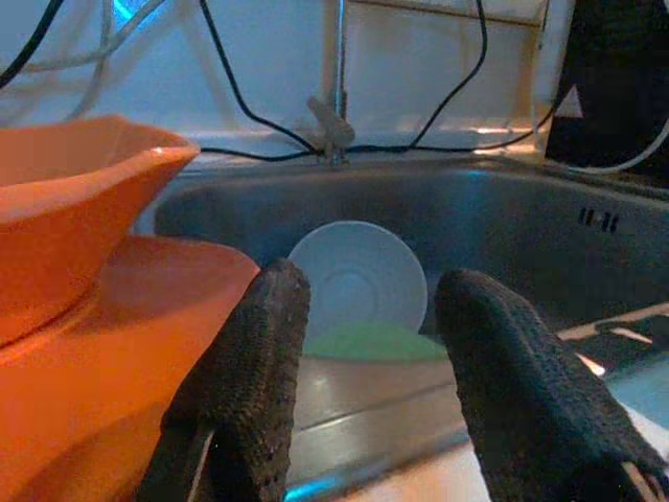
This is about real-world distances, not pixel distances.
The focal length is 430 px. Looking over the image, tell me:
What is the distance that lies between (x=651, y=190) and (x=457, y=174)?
0.223 metres

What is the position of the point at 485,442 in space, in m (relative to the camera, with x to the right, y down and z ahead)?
(0.026, 0.032, 0.072)

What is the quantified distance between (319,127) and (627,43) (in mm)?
378

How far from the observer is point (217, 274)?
7.49 inches

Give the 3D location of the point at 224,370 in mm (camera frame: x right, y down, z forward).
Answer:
(-17, 17, 64)

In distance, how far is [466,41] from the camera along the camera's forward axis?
628 millimetres

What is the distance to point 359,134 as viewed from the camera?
2.030ft

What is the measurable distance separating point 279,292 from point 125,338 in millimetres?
94

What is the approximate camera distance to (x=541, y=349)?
0.066 metres

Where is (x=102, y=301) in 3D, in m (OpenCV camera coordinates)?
(-0.095, 0.018, 0.172)

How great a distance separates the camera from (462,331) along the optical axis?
0.085 m

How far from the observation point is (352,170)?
550mm

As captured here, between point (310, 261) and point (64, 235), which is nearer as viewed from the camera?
point (64, 235)

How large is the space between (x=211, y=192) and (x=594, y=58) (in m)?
0.498

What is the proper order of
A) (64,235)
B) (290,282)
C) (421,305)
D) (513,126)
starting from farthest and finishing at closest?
(513,126) > (421,305) > (64,235) > (290,282)

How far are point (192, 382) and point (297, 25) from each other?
544 mm

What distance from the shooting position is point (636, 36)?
46.9cm

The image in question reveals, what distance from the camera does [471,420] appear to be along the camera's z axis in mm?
77

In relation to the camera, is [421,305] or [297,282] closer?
[297,282]

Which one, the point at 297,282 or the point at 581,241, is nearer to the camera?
the point at 297,282

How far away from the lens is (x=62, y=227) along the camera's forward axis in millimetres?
115

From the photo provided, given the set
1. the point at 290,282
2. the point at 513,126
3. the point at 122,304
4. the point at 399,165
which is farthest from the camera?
the point at 513,126

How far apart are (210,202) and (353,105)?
10.56 inches
